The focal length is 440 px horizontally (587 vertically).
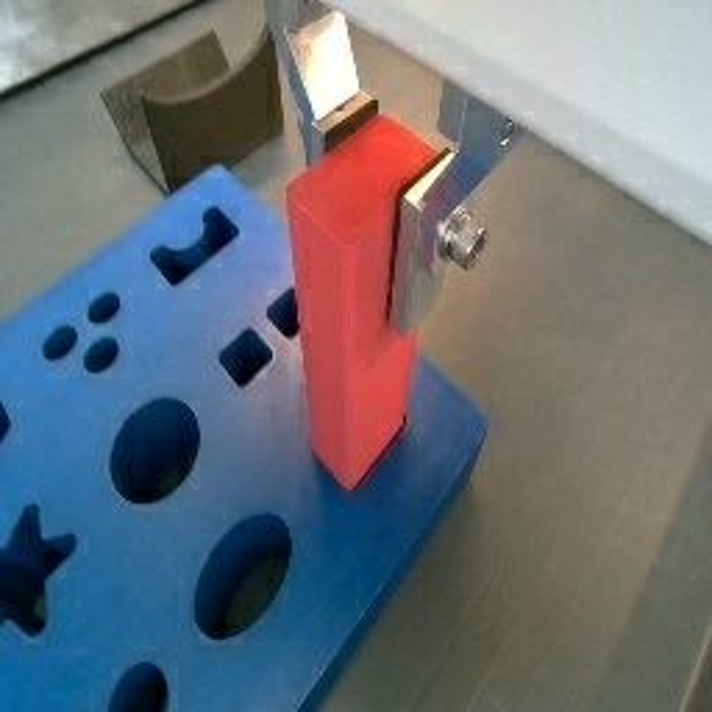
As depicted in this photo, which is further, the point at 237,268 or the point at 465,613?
the point at 237,268

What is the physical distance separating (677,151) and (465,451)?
0.154 m

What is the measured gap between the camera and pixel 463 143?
0.104 meters

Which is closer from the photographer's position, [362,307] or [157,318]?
[362,307]

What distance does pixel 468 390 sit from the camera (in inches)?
10.87

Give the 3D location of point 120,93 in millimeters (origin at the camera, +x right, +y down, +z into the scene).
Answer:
(-201, -177, 382)

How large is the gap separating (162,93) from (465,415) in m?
0.359

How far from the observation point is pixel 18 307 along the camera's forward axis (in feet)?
1.039

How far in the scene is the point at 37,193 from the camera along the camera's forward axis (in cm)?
37.4

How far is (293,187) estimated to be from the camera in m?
0.121

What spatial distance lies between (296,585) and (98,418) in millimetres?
119

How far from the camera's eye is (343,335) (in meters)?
0.134

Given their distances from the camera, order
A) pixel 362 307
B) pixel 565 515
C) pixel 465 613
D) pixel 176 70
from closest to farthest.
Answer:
pixel 362 307, pixel 465 613, pixel 565 515, pixel 176 70

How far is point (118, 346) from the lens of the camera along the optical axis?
9.38 inches

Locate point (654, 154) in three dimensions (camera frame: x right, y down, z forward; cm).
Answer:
(4.4, -2.2, 6.2)

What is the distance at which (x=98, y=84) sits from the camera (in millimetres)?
449

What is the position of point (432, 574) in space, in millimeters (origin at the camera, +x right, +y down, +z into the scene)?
(44, 85, 227)

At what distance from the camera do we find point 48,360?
0.235 meters

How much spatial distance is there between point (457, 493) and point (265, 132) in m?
0.297

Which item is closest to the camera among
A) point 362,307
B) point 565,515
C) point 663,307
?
point 362,307

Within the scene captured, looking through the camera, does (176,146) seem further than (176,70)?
No

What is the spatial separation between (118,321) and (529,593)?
24.7 cm

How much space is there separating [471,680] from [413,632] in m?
0.031
